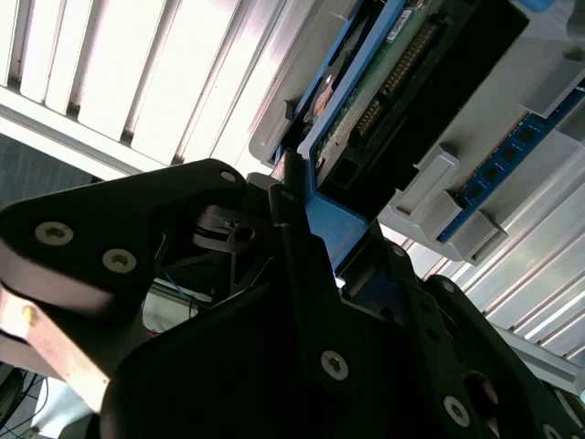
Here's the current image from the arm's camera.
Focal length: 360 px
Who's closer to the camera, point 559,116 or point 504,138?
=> point 559,116
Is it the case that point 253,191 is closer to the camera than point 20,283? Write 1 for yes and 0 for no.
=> 0
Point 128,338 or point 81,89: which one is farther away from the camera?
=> point 81,89
